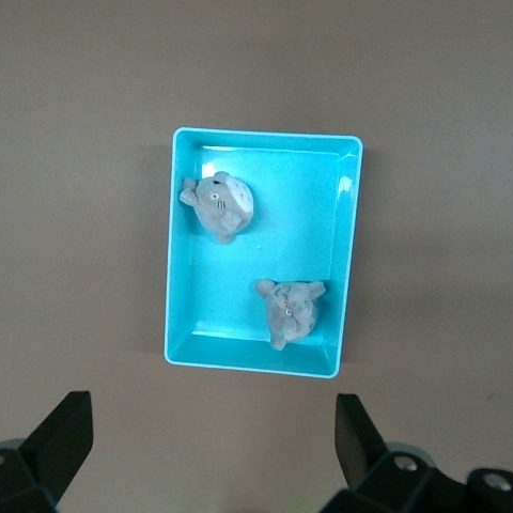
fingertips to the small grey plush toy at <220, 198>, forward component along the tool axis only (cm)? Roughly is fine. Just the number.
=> 41
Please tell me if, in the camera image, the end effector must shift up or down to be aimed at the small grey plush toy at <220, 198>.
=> up
